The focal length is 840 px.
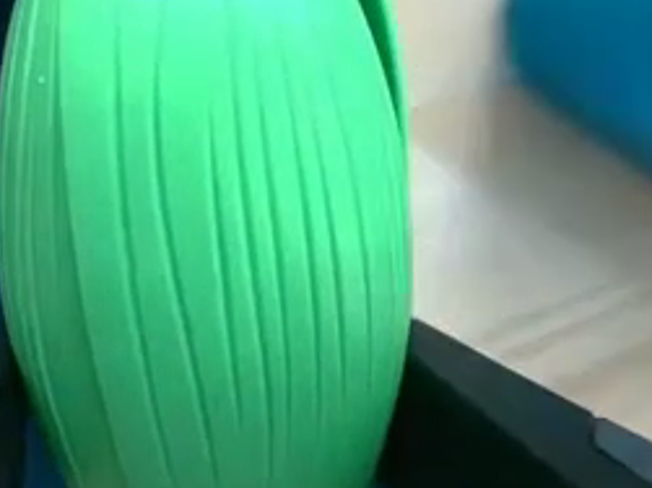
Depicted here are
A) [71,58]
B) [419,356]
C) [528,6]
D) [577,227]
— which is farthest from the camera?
[577,227]

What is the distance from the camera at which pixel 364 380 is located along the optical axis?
0.086m

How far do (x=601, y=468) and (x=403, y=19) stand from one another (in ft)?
0.339

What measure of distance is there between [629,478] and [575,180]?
11.2 centimetres

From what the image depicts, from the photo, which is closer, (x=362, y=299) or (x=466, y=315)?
(x=362, y=299)

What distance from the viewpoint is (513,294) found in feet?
0.581

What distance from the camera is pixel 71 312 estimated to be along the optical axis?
75 millimetres

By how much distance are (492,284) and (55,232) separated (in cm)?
11.6

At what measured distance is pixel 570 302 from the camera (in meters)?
0.182

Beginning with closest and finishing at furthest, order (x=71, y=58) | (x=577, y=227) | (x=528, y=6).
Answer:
(x=71, y=58)
(x=528, y=6)
(x=577, y=227)

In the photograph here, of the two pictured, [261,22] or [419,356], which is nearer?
[261,22]

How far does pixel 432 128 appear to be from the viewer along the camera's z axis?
164mm

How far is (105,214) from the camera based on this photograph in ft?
0.234

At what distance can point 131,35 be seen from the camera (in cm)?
6.9

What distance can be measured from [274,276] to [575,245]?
116 mm

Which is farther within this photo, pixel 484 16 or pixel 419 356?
pixel 484 16

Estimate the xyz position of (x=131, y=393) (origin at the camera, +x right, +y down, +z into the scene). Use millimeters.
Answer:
(-18, 14, 76)

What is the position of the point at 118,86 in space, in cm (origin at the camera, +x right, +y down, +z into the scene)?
(-1.8, -1.3, 7.0)

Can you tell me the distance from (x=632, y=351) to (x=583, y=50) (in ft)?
0.243

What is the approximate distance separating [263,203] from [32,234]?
2.2 cm

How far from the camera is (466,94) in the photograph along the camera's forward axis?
165mm

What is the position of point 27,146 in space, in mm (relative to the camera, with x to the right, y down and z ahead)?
(-27, -9, 74)

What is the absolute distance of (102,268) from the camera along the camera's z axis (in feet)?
0.237
